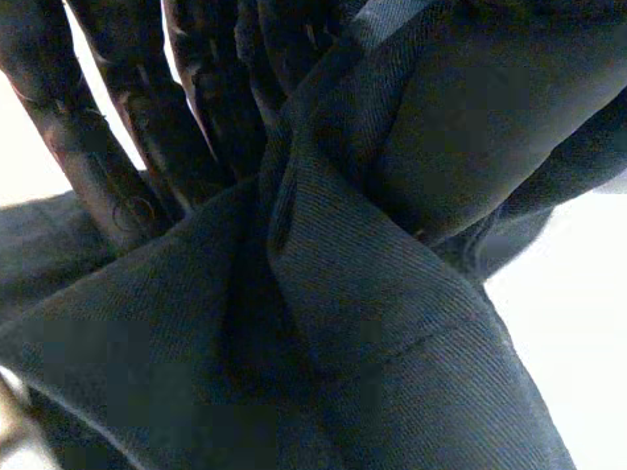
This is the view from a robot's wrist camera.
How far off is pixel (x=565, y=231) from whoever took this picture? 10.8 inches
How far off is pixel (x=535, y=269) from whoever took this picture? 9.9 inches
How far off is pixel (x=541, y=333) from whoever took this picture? 8.7 inches
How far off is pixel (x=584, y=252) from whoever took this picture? 10.3 inches
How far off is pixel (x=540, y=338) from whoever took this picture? 8.6 inches
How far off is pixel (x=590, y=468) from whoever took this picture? 7.0 inches
